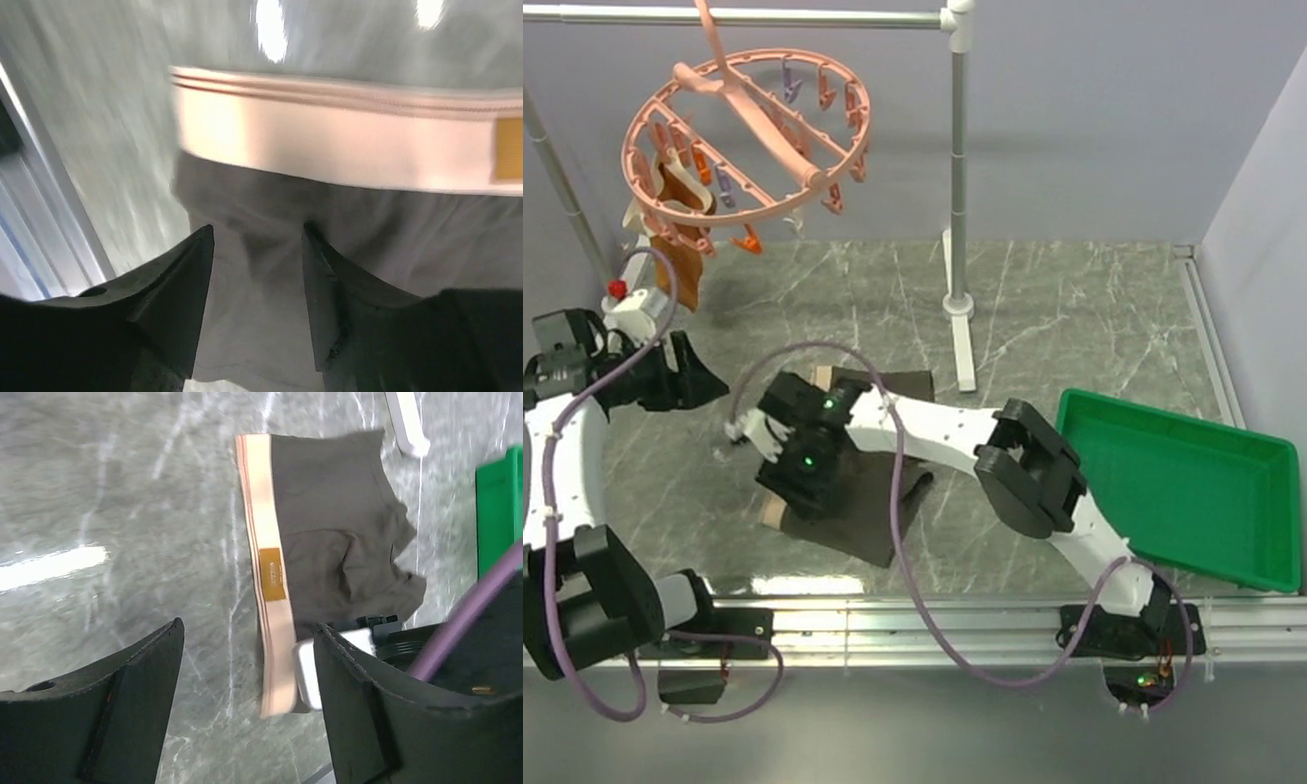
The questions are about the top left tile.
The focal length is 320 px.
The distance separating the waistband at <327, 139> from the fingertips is 2 in.
